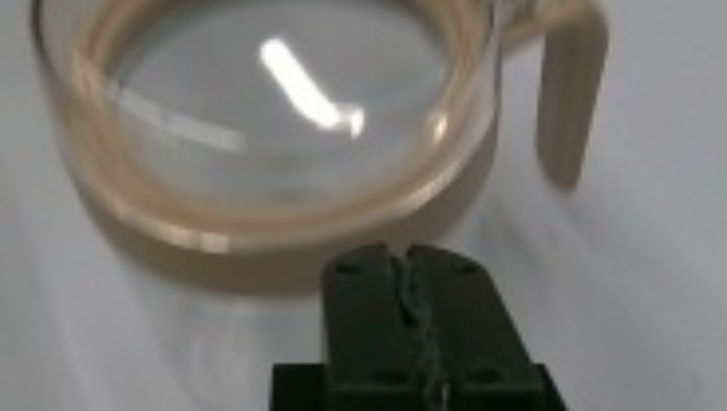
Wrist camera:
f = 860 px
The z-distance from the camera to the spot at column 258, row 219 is 13 cm.
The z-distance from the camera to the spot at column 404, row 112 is 15 cm.
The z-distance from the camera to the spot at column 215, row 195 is 14 cm.
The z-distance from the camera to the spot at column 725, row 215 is 24 cm.
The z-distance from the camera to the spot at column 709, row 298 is 23 cm.
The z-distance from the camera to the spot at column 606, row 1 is 29 cm.
